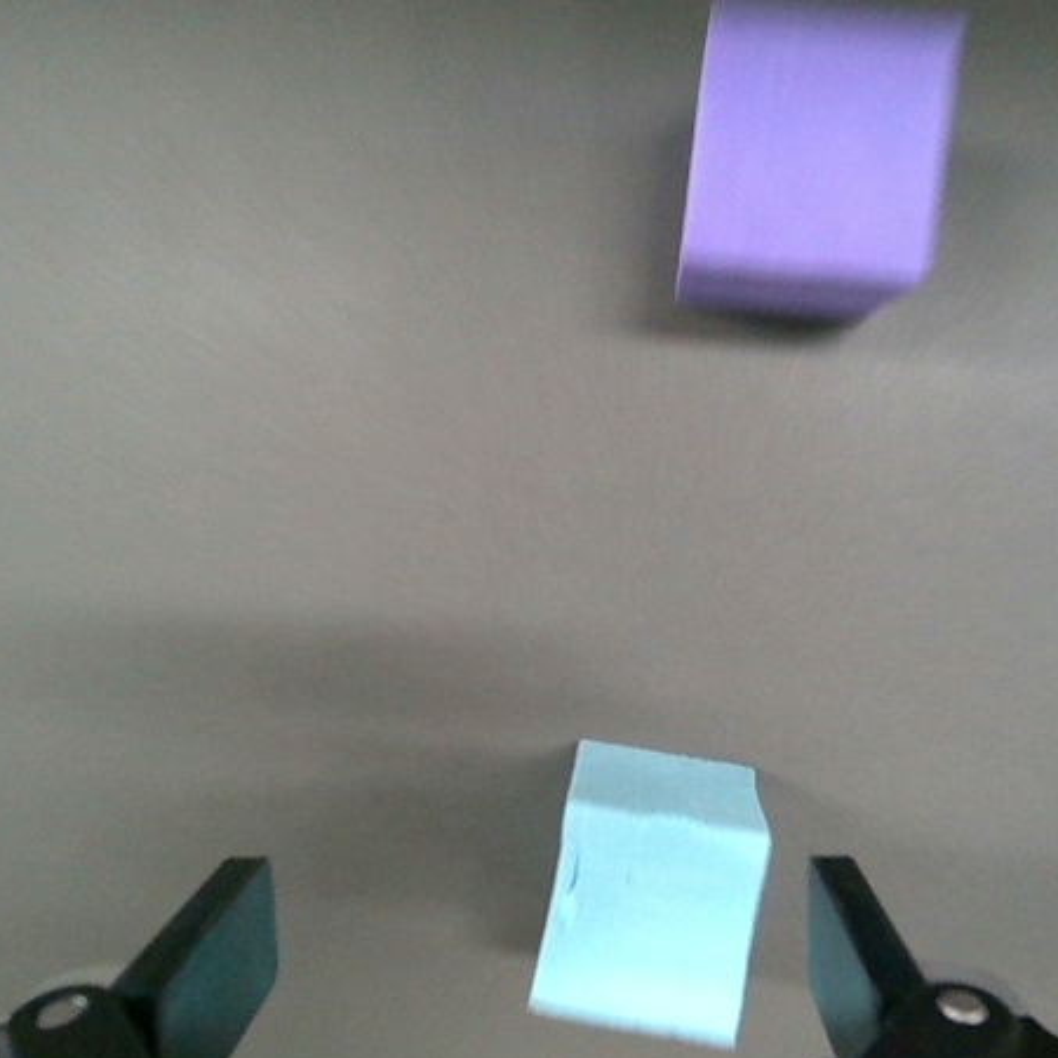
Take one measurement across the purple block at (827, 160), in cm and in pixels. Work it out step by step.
Real size ≈ 6.6 cm
Edge pixels: (691, 143), (943, 175)
Size in the image = √((943 - 691)² + (175 - 143)²) = 254 px
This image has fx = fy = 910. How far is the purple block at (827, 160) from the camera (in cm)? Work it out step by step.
Distance from the camera = focal length × real size / size in the image = 910 × 6.6 / 254 = 23.6 cm
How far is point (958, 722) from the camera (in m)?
0.30
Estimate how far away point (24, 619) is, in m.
0.32
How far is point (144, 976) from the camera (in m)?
0.12
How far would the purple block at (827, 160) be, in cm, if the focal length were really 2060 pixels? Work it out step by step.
Distance from the camera = focal length × real size / size in the image = 2060 × 6.6 / 254 = 53.5 cm
